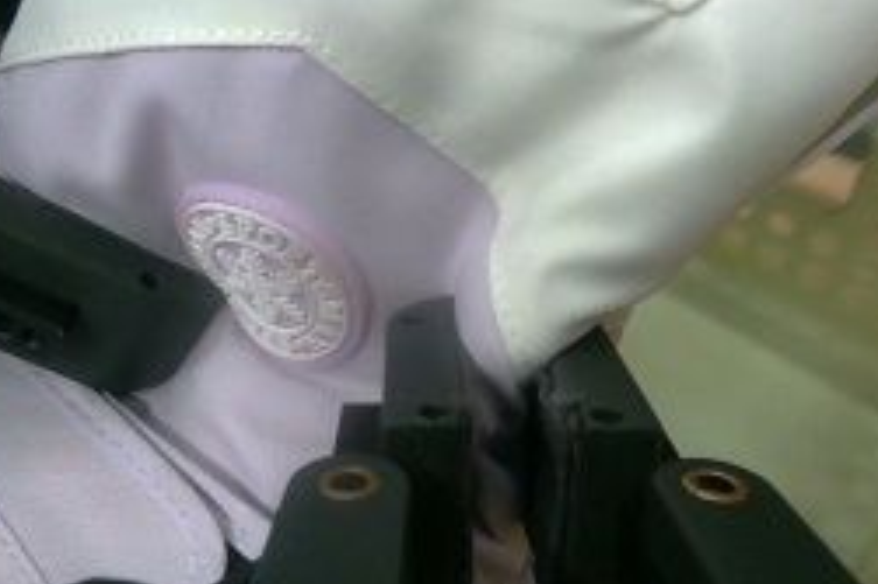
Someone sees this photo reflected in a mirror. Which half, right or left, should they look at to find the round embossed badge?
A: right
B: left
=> A
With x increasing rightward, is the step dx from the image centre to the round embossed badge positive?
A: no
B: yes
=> A
